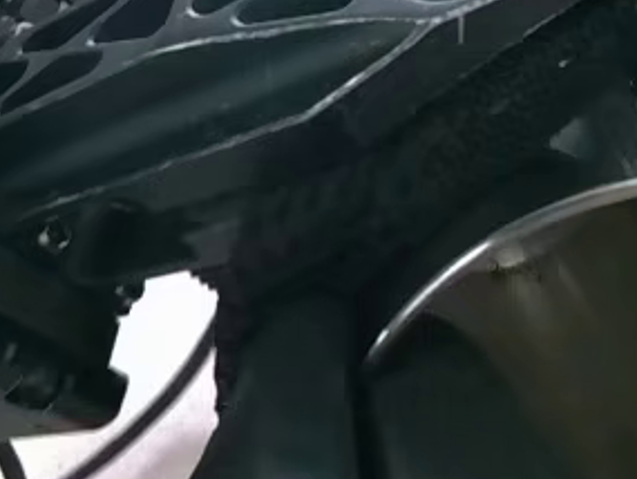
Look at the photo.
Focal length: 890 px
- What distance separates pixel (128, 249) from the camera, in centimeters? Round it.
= 9
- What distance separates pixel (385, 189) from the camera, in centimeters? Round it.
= 8
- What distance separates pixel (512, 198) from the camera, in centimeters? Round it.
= 8
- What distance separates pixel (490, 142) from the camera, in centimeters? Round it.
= 8
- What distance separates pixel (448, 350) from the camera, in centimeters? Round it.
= 8
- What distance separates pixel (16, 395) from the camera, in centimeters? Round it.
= 10
